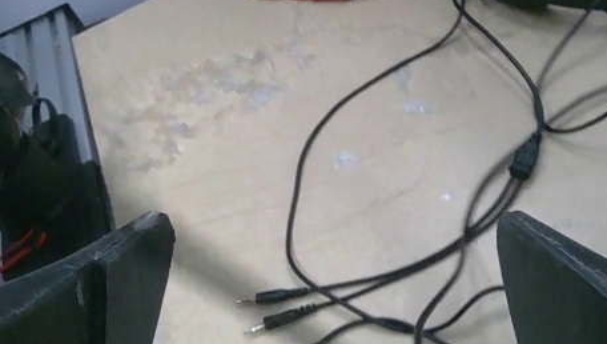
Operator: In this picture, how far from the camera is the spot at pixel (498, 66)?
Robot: Close to 448 millimetres.
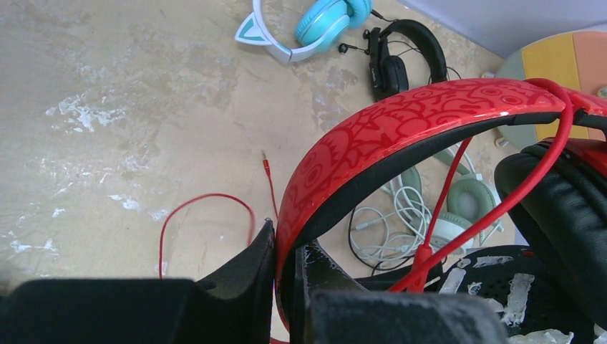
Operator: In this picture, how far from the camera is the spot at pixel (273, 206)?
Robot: Close to 471 millimetres.
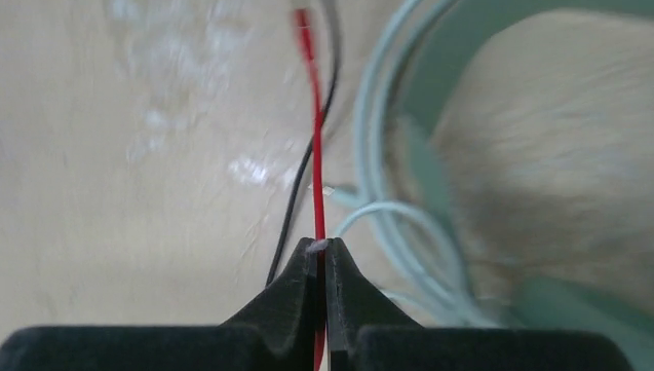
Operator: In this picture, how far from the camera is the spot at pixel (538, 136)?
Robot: Close to 214 millimetres.
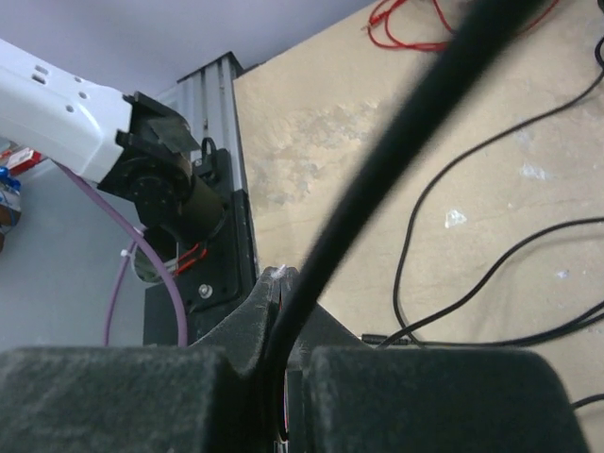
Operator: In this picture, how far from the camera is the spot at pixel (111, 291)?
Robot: Close to 460 millimetres.
